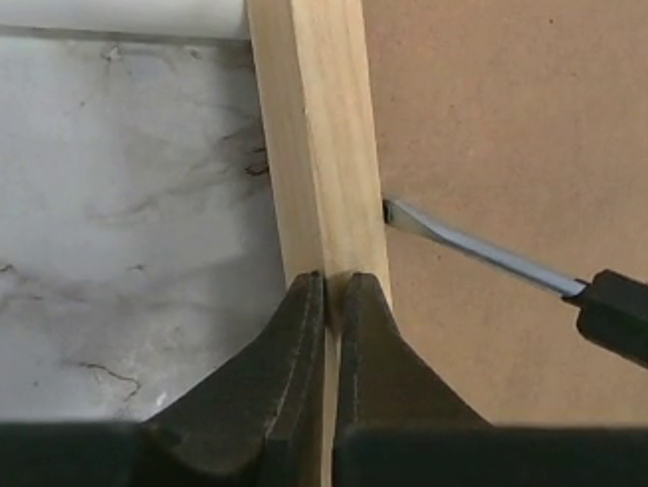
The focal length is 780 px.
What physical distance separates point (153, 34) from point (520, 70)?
8.3 cm

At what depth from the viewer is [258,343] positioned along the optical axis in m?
0.109

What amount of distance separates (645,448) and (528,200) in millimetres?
162

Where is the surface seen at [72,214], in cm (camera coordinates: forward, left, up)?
(15.3, 4.8, 0.6)

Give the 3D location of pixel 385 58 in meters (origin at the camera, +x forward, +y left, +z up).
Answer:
(0.157, -0.013, 0.038)

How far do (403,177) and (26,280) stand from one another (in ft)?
0.254

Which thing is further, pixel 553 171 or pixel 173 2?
pixel 553 171

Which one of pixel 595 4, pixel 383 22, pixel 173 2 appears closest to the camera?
pixel 173 2

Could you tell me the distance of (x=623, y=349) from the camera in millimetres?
126

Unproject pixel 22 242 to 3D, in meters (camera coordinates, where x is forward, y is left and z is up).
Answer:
(0.148, 0.056, 0.000)

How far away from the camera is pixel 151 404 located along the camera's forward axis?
0.168 metres

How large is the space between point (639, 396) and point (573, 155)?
0.302 feet

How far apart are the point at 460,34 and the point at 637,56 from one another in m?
0.065

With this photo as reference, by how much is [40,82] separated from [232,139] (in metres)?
0.042

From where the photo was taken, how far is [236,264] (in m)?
0.176

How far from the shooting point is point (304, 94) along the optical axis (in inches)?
5.36

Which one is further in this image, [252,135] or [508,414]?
[508,414]

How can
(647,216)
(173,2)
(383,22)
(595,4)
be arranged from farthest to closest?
1. (647,216)
2. (595,4)
3. (383,22)
4. (173,2)

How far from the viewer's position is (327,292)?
0.478 feet

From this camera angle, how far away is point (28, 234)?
0.488ft

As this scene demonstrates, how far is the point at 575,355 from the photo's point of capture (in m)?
0.216

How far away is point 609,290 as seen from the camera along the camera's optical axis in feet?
0.417

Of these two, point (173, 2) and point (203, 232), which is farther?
point (203, 232)
